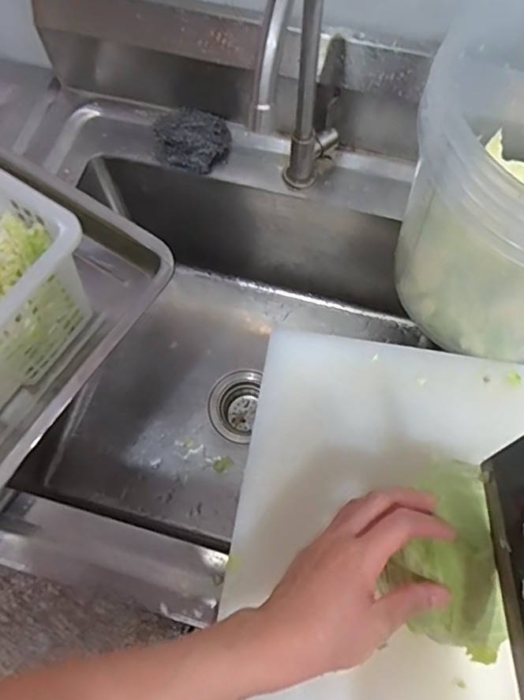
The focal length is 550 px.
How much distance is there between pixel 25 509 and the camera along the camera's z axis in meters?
0.546

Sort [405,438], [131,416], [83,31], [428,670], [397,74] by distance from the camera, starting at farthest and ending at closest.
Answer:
[131,416]
[83,31]
[397,74]
[405,438]
[428,670]

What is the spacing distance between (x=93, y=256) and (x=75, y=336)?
0.100m

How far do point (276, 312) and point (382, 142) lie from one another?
30.7 cm

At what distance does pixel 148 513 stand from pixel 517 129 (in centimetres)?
65.2

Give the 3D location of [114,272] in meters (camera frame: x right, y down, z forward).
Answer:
(-0.168, -0.088, 0.623)

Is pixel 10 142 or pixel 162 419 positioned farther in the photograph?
pixel 162 419

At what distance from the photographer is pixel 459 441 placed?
0.524 metres

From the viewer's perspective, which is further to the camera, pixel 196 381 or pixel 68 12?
pixel 196 381

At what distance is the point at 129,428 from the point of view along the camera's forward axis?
2.677 feet

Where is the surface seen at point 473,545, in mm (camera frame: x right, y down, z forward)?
(144, 133, 372)

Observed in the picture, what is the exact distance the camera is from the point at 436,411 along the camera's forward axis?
1.763ft

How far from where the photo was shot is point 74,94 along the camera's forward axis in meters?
0.701

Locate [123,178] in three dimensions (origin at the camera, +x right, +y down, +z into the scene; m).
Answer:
(-0.181, -0.225, 0.717)

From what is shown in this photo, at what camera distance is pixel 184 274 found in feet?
2.909

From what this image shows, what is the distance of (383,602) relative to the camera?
36.4cm

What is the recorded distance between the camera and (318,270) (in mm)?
820

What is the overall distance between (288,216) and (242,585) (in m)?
0.442

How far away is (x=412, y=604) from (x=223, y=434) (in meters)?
0.480

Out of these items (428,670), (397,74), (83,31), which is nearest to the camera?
(428,670)

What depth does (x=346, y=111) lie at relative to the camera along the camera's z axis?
0.627 m

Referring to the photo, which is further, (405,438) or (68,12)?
(68,12)

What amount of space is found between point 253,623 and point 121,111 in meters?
0.628
